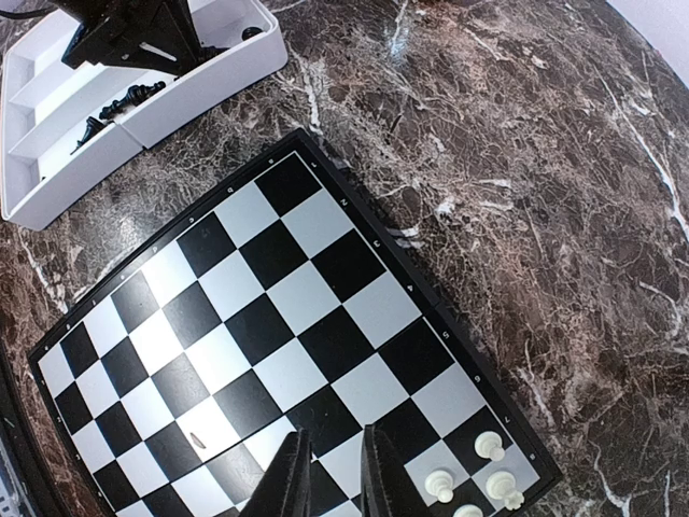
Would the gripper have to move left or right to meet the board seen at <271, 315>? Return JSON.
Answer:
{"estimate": "left"}
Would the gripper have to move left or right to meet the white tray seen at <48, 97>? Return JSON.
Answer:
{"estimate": "left"}
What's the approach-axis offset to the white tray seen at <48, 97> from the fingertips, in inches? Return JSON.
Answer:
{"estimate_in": 10.8}
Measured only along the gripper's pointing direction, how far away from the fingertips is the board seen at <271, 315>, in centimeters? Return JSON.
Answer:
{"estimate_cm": 11.1}
